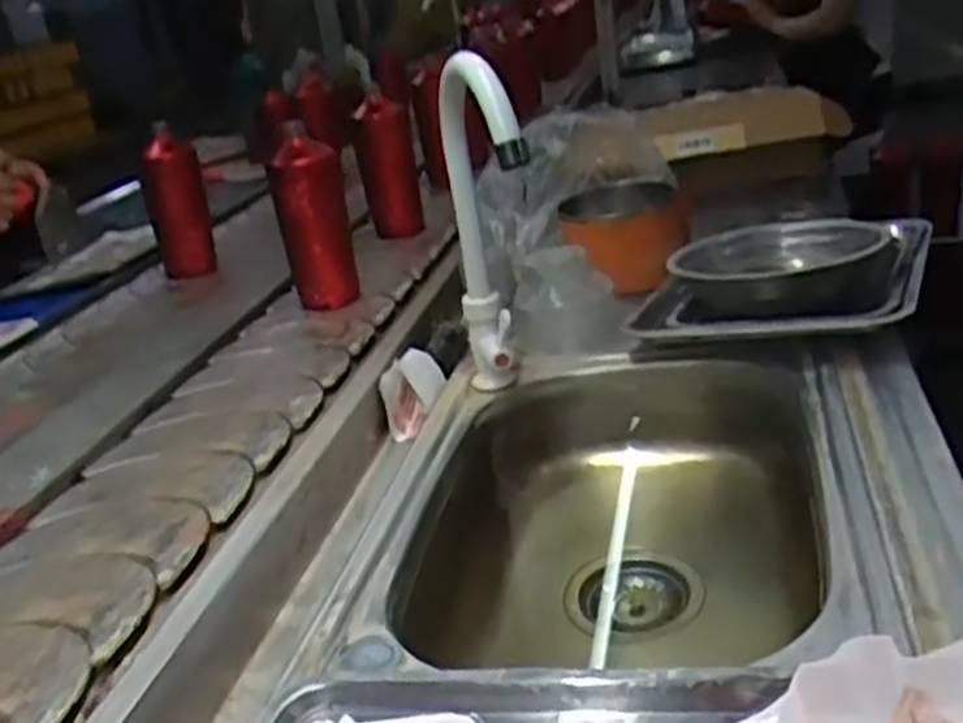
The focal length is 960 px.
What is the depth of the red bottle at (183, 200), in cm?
129.4
